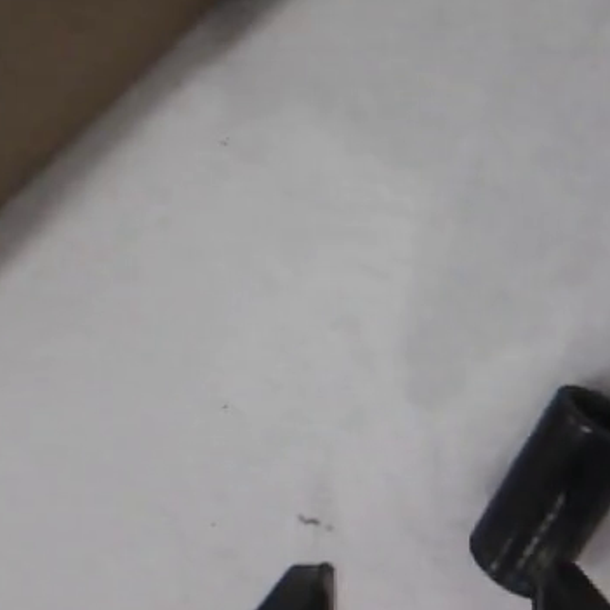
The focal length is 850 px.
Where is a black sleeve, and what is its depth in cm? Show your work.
Pixel: (563, 490)
Edge pixels: (511, 462), (601, 522)
Apparent size = √((601 - 511)² + (522 - 462)²) = 108 px
Real size ≈ 1.8 cm
Depth = focal length × real size / apparent size = 850 × 1.8 / 108 = 14.2 cm
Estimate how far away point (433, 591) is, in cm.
16.9
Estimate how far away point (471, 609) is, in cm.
16.8
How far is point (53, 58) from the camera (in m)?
0.137
